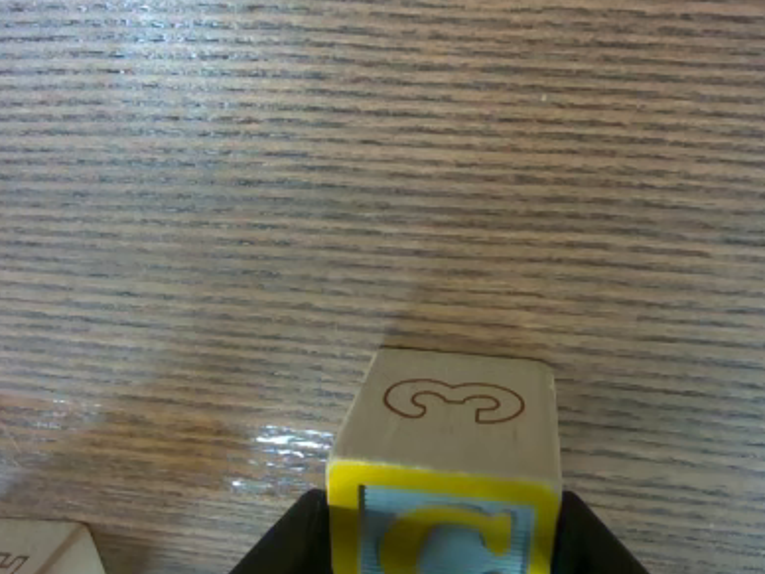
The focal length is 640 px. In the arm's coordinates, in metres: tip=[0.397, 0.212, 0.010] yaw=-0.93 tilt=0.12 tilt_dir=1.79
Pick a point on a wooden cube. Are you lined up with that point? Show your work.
Wooden cube: at (444, 458)
Going straight down, the gripper lands at: (440, 521)
Offset right in the picture ≈ 0.002 m
Offset up in the picture ≈ 0.017 m
Picture right, in the arm's axes = (cos(yaw), sin(yaw)) = (cos(-0.93), sin(-0.93)) = (0.598, -0.802)
Picture up, in the arm's axes = (-sin(yaw), cos(yaw)) = (0.802, 0.598)
Move = offset right · picture right + offset up · picture up = 0.002 · (0.598, -0.802) + 0.017 · (0.802, 0.598) = (0.015, 0.009) m
Goal = tip + move = (0.397, 0.212) + (0.015, 0.009) = (0.412, 0.221) m
Distance to move = √(0.015² + 0.009²) = 0.017 m
Lined up (within 0.02 m)? 0.017 < 0.02, so yes
